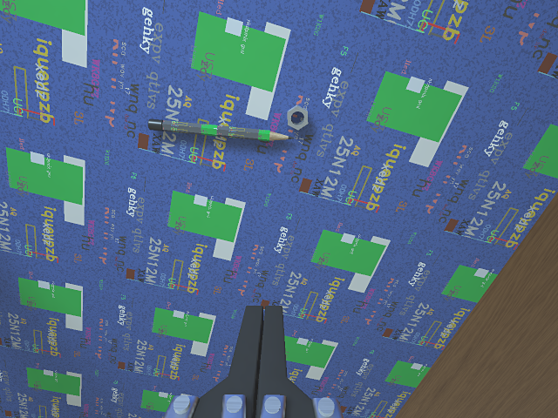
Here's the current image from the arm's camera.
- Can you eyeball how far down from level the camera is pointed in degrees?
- ~65 deg.
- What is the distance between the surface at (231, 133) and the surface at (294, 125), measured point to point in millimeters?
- ~61mm.
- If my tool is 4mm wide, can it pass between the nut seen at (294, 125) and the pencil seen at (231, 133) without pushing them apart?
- Yes.
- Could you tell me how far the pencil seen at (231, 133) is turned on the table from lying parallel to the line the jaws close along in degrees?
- ~6 deg.
